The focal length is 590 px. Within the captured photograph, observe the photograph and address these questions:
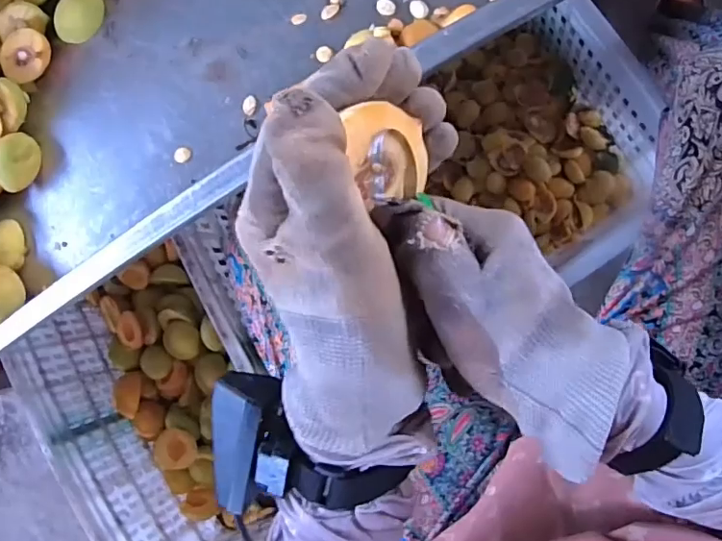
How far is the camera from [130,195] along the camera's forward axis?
505 millimetres

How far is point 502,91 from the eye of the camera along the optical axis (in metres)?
0.727

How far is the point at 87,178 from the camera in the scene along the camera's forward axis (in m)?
0.512

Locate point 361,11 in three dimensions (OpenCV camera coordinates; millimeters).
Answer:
(0, -210, 447)

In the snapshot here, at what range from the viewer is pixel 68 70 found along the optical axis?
528mm

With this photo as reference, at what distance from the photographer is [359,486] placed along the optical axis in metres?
0.269

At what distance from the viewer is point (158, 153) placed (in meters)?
0.496

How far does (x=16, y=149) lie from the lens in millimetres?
506

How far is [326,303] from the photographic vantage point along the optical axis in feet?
0.734

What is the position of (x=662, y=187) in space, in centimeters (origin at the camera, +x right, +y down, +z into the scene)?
(22.4, -5.8, 39.6)

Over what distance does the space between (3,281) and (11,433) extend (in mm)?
688

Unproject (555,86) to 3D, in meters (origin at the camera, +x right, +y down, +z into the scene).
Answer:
(0.247, -0.229, 0.692)

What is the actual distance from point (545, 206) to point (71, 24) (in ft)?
1.887

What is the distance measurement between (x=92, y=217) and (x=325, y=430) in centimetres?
37.8

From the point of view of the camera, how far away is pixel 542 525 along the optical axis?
1.161 feet
